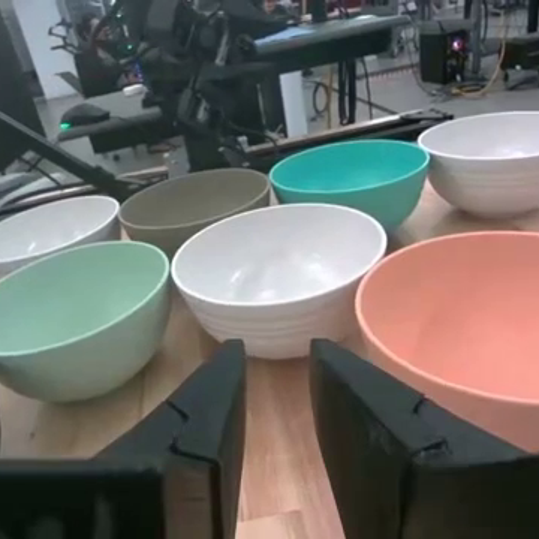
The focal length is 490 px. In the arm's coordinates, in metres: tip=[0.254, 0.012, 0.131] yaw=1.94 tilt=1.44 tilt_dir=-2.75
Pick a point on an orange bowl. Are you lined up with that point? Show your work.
Orange bowl: at (529, 352)
Going straight down, the gripper lands: below the image
Error right in the image ≈ 0.156 m
Error up in the image ≈ 0.155 m
Image right, in the arm's axes = (cos(yaw), sin(yaw)) = (cos(1.94), sin(1.94)) = (-0.361, 0.933)
Image up, in the arm's axes = (-sin(yaw), cos(yaw)) = (-0.933, -0.361)
Move = error right · image right + error up · image up = 0.156 · (-0.361, 0.933) + 0.155 · (-0.933, -0.361) = (-0.201, 0.090) m
New position = tip + move = (0.254, 0.012) + (-0.201, 0.090) = (0.053, 0.102) m
Length of the move = √((-0.201)² + 0.090²) = 0.220 m
Lined up (within 0.02 m)? 0.220 ≥ 0.02, so no
